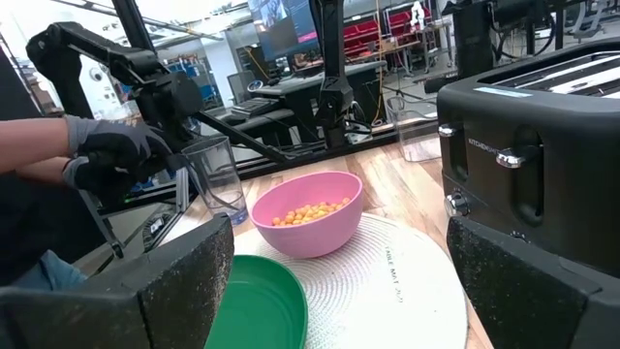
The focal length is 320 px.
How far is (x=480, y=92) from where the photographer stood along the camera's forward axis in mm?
318

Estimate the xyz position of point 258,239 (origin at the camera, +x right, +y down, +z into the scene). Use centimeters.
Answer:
(-8.4, 10.2, 50.5)

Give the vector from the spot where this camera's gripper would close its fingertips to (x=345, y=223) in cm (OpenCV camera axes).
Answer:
(3.1, 3.8, 26.9)

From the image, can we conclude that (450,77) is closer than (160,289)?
No

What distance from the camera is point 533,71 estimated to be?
40.3cm

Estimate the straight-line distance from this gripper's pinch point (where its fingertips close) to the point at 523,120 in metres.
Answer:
0.215

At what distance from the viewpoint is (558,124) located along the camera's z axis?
8.46 inches

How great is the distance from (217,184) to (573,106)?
47.6cm

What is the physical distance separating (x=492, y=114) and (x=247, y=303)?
31.0 centimetres

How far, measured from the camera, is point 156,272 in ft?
0.220

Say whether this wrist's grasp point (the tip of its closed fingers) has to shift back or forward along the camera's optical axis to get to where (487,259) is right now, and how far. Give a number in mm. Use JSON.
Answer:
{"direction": "back", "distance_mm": 20}

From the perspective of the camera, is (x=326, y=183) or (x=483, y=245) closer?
(x=483, y=245)

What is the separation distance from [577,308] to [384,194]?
48.5 centimetres

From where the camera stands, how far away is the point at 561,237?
0.774 feet

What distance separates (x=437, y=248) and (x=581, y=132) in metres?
0.198

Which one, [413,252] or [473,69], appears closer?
[413,252]

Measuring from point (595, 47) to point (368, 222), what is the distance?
370 mm

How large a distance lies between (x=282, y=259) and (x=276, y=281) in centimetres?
8.7

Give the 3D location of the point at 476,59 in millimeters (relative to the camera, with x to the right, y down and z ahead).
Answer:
(299, -211, 565)

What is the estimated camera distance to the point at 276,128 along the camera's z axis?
1.334 metres

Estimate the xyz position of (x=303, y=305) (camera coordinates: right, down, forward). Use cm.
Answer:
(-0.6, 11.7, 28.4)

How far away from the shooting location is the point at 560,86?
311 mm

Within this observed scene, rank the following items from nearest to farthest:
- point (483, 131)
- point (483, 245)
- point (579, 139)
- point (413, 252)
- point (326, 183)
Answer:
point (483, 245) < point (579, 139) < point (483, 131) < point (413, 252) < point (326, 183)

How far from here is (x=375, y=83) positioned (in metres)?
1.441

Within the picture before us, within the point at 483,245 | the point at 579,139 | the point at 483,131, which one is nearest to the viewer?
the point at 483,245

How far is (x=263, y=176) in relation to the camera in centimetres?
82.3

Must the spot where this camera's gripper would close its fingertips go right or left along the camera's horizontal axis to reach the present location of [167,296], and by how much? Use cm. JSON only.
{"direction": "left", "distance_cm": 4.3}
